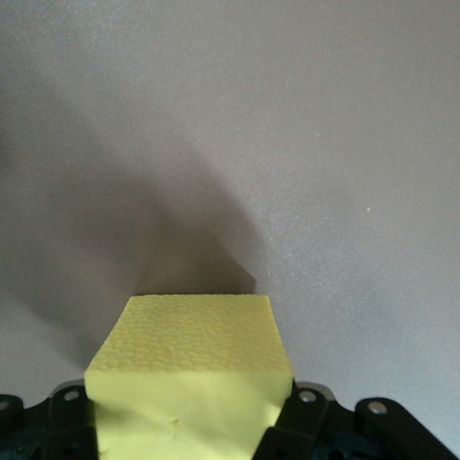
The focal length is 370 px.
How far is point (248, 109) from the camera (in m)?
0.14
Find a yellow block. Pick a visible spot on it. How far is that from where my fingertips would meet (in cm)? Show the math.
Where the fingertips would meet: pixel (198, 374), depth ≈ 16.4 cm
Yellow block: pixel (190, 378), depth ≈ 10.4 cm
Ahead = object depth − fingertip depth = 10.4 − 16.4 = -6.0 cm
Right of the fingertips ≈ 0.2 cm
Down from the fingertips ≈ -2.2 cm
Distance = √(ahead² + right² + down²) = √((-6.0)² + 0.2² + (-2.2)²) = 6.4 cm
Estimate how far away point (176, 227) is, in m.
0.16
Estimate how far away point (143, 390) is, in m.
0.10
